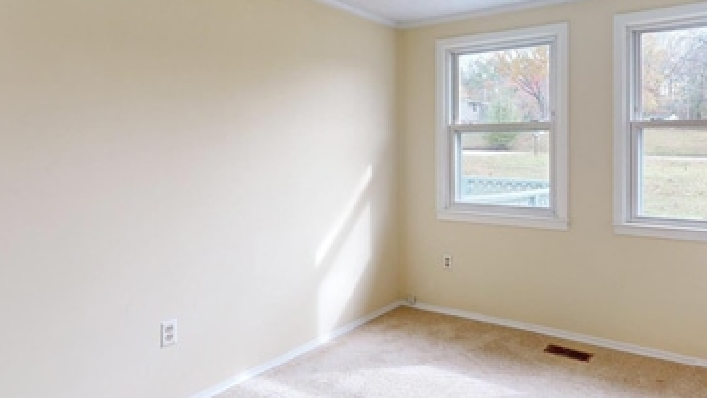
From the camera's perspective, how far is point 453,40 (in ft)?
12.4

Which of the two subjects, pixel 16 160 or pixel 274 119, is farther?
pixel 274 119

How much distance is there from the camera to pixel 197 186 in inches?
111

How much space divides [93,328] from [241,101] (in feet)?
4.36

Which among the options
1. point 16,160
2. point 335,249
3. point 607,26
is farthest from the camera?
point 335,249

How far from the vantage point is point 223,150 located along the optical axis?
2.93 m

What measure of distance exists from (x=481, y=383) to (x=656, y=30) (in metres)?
2.42

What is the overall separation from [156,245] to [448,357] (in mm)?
1837

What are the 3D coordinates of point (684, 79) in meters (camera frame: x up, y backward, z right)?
(0.74, -2.87, 2.07)

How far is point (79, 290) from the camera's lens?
2.43 m

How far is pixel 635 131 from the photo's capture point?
10.0ft

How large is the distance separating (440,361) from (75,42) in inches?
101

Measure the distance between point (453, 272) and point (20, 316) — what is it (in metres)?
2.74

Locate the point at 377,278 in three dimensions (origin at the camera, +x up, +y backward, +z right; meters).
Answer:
(-0.62, -4.11, 0.22)

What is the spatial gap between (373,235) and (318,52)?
1474 millimetres

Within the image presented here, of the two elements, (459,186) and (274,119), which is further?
(459,186)

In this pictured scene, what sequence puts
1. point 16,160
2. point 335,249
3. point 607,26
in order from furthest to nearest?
point 335,249, point 607,26, point 16,160

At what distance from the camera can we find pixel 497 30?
11.6ft

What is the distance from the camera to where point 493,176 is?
385 centimetres

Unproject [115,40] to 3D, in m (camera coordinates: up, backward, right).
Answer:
(0.73, -2.43, -1.07)

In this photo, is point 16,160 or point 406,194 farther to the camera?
point 406,194

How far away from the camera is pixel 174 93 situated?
2.67 m

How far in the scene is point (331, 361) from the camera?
3.30 meters
